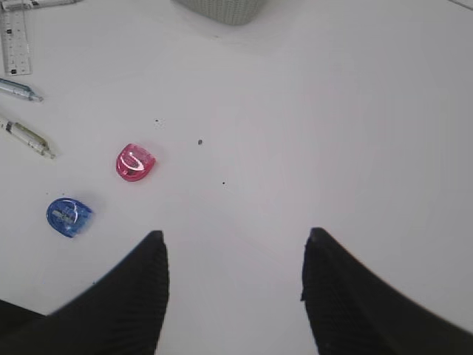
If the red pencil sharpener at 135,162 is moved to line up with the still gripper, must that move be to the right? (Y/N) Y
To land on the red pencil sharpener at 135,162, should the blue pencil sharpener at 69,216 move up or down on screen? up
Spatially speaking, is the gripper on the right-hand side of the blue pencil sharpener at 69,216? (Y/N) Y
